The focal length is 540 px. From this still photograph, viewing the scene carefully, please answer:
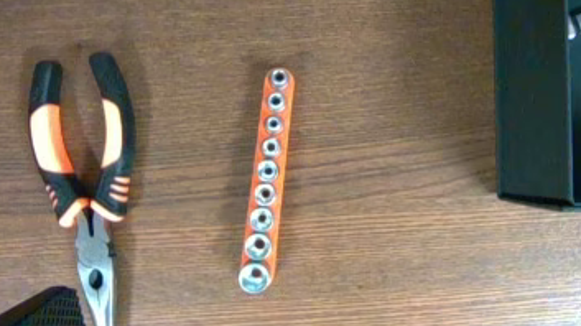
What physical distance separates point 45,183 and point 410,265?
0.667ft

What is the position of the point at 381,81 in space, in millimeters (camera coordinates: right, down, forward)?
(53, -47, 304)

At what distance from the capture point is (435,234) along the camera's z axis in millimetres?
302

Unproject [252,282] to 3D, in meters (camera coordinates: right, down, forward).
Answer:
(-0.019, 0.061, 0.284)

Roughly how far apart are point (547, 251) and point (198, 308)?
20.0 cm

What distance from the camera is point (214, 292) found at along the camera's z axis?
308 millimetres

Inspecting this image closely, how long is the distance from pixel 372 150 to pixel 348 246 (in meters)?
0.056

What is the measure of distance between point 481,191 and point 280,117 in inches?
4.81

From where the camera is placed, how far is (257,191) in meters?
0.285

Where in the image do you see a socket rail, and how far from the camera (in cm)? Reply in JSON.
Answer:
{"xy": [262, 183], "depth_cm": 28.8}

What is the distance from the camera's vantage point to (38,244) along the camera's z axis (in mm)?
313

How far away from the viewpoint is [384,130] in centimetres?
30.3

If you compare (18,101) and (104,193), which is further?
(18,101)

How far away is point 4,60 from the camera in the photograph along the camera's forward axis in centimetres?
31.5

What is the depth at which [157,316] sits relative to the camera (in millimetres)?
309

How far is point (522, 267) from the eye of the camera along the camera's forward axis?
0.299m
